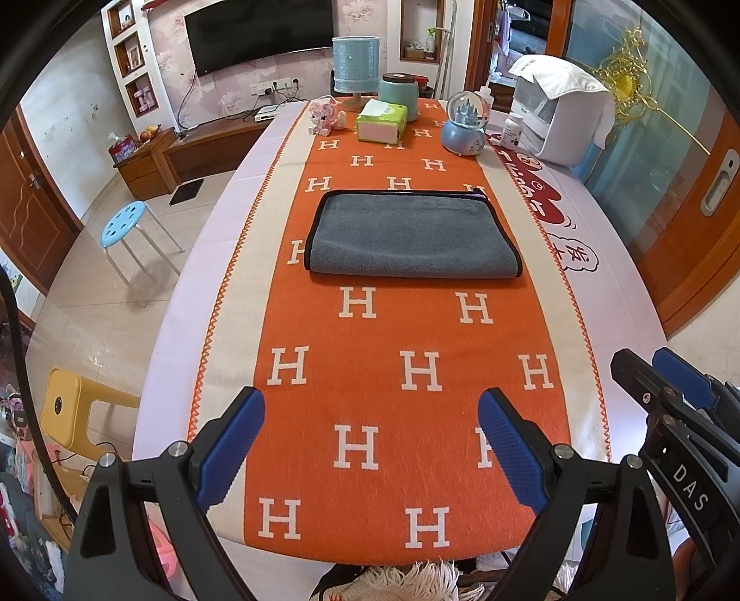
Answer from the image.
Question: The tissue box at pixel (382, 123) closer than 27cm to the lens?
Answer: No

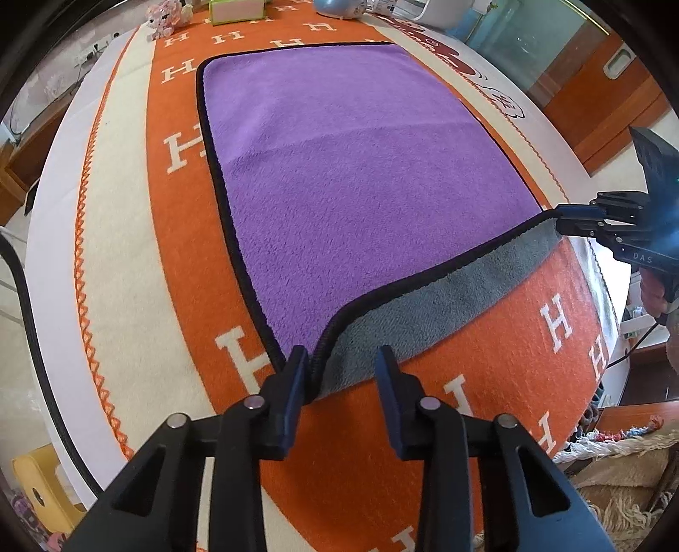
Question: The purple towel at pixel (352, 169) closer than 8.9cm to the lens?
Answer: No

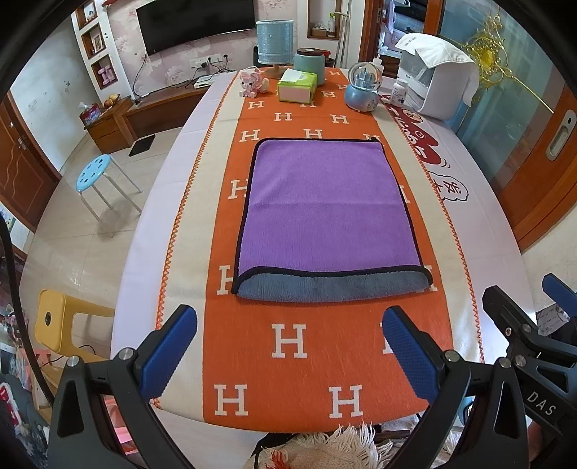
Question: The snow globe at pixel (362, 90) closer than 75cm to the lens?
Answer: Yes

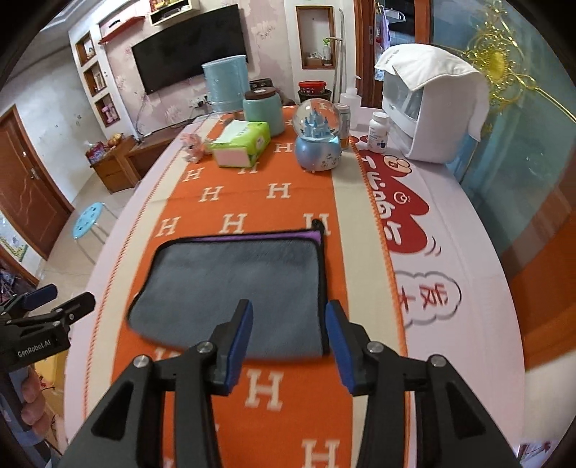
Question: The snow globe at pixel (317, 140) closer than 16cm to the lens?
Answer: No

